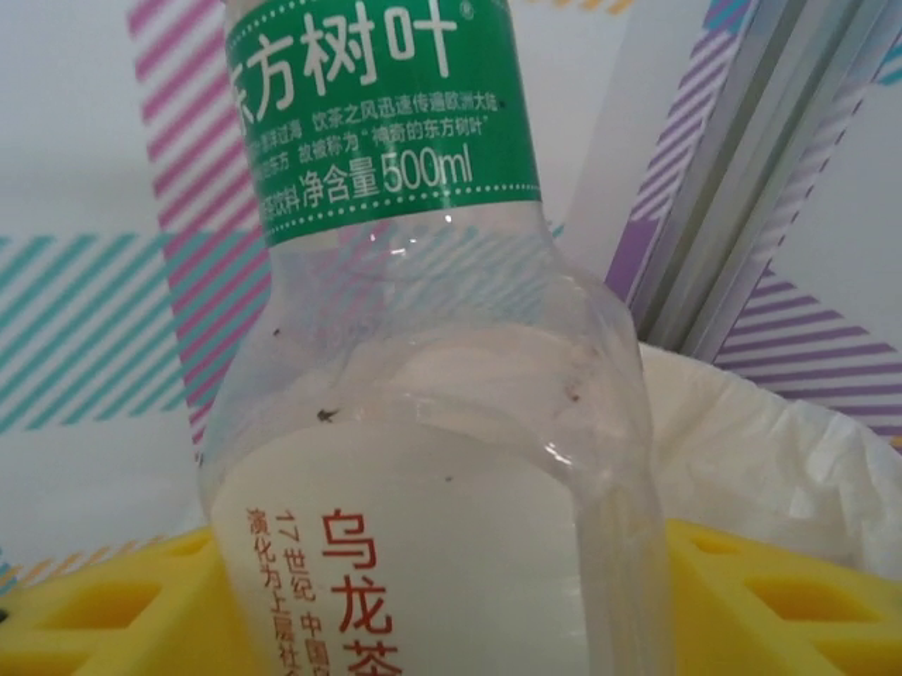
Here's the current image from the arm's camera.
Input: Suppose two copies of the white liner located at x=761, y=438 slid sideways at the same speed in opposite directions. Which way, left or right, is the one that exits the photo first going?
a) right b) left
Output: a
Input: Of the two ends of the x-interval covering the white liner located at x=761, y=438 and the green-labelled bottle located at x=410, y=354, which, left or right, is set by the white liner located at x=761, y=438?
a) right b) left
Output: a
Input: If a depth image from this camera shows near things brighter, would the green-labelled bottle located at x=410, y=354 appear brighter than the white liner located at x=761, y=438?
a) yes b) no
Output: a
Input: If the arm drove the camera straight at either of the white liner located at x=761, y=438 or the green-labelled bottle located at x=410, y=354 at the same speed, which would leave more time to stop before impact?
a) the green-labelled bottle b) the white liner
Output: b
